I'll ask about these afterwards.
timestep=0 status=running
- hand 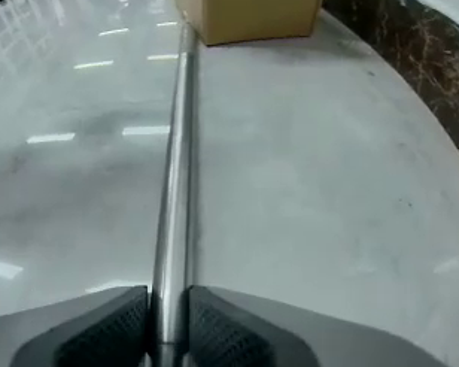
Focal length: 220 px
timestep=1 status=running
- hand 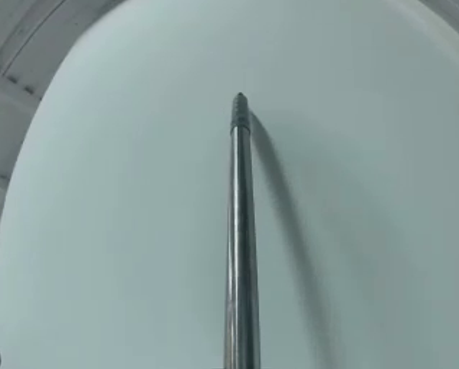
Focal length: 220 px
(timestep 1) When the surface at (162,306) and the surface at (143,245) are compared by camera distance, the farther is the surface at (143,245).
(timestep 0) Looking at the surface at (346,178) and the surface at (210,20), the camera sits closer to the surface at (346,178).
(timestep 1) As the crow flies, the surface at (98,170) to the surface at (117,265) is 20 centimeters.
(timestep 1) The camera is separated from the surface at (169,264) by 28 centimeters.
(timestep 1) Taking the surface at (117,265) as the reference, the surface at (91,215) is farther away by 6 centimeters.
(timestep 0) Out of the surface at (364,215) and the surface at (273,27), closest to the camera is the surface at (364,215).
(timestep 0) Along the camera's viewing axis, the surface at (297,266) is 13 centimeters out.
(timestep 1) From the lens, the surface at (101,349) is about 26 centimeters away.
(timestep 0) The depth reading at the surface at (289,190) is 16 centimeters.
